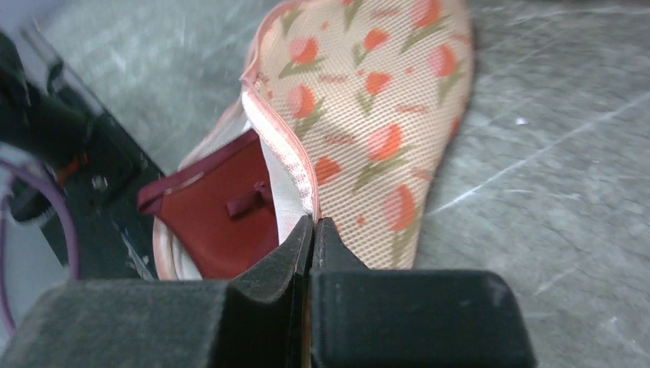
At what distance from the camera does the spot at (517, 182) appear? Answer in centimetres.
23.7 centimetres.

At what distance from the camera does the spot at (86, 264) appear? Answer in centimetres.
30.7 centimetres.

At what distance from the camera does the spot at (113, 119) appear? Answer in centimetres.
38.3 centimetres.

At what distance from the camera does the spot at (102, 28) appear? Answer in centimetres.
45.7 centimetres.

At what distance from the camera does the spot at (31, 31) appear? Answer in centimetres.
50.2 centimetres.

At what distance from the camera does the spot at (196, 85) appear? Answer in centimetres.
36.3 centimetres.

